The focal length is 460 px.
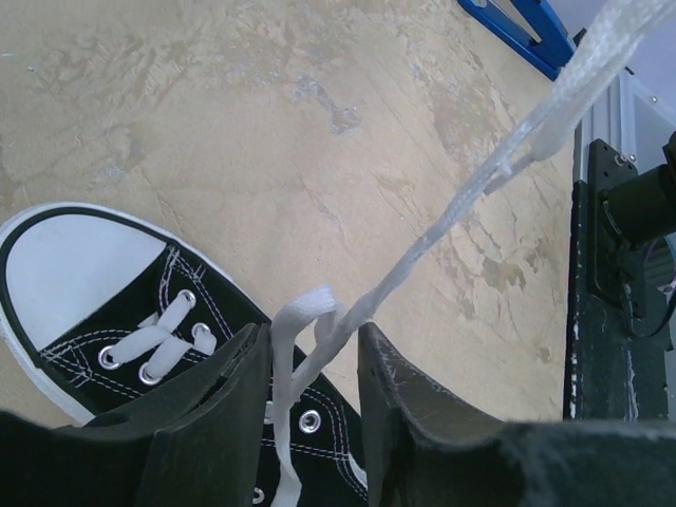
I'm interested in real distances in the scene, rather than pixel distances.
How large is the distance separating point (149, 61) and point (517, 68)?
1.290 feet

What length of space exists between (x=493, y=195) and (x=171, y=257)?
0.291m

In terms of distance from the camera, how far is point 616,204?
0.437m

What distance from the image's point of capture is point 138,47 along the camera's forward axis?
28.4 centimetres

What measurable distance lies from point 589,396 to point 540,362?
0.176 feet

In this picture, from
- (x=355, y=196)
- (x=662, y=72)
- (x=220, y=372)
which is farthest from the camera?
(x=662, y=72)

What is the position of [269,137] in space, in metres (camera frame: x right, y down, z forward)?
(-0.046, -0.078, 0.307)

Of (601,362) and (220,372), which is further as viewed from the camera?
(601,362)

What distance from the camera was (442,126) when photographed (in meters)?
0.400

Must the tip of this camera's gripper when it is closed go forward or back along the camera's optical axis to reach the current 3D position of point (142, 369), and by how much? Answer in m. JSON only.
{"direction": "forward", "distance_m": 0.033}

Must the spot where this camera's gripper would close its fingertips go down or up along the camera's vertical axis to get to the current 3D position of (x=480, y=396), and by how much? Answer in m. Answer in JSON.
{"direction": "down", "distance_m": 0.072}

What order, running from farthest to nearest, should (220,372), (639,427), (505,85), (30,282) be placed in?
1. (505,85)
2. (30,282)
3. (220,372)
4. (639,427)

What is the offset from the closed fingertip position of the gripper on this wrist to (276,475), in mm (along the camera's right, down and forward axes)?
(-17, 66, 39)

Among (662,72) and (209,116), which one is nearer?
(209,116)

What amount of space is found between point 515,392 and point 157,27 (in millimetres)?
354

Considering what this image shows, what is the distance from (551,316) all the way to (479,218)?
10.3cm

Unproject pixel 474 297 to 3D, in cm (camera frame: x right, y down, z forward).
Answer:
(10.3, 3.3, 34.4)

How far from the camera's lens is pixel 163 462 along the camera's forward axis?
55mm

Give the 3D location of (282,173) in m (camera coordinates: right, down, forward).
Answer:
(-0.037, -0.053, 0.301)

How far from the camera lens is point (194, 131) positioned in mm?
281

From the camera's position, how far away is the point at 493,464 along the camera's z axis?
3.6cm

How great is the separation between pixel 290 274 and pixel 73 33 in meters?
0.192

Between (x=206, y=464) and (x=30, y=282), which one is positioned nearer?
(x=206, y=464)

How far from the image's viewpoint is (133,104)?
26.8 centimetres

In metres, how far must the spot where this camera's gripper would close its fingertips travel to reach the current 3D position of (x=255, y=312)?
0.089

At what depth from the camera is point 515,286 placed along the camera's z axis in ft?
1.215

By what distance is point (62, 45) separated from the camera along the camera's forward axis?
0.855 feet
